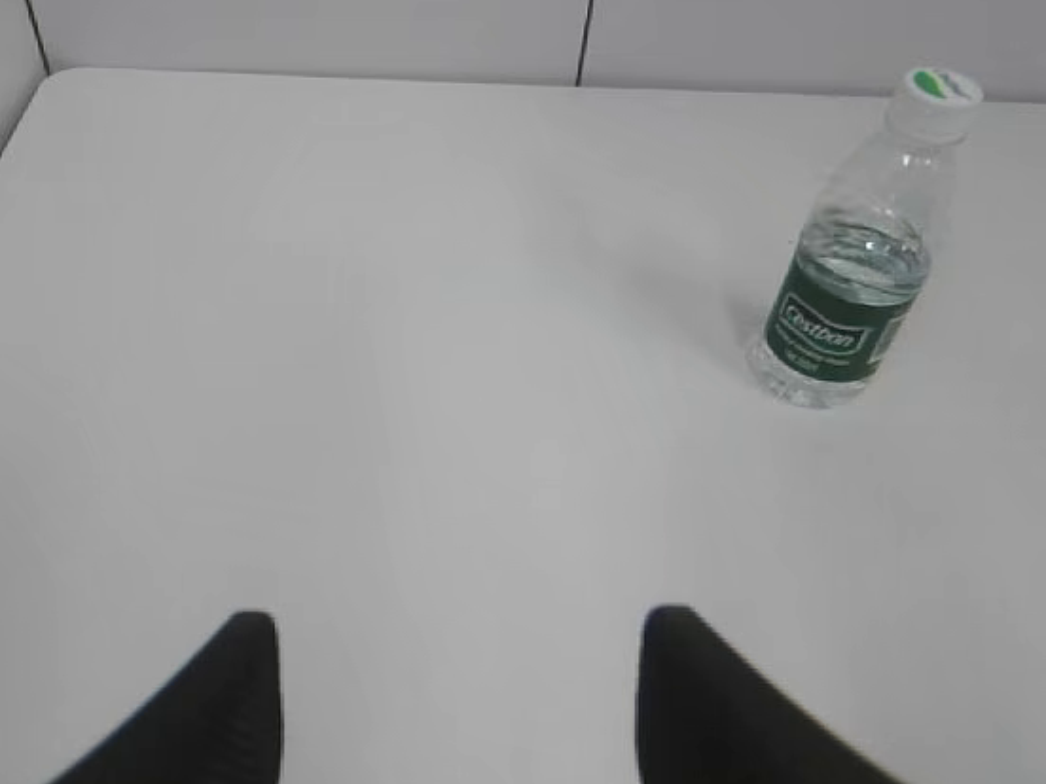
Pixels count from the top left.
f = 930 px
Which would leave less of the scene visible when the robot holds it up to its camera, the white cap at x=935, y=105 or the bottle at x=863, y=260?
The bottle.
Suppose the right arm holds the bottle at x=863, y=260 and the left arm holds the white cap at x=935, y=105, each across its width. Which arm has its fingers closer together, right arm or left arm?
Left arm.
If the hand sits mid-frame, which side of it, left or right, has less room to spare because of the white cap at x=935, y=105?
Right.
Would a gripper nudging the white cap at x=935, y=105 straight to the image's vertical midline push it right or left?
Left.
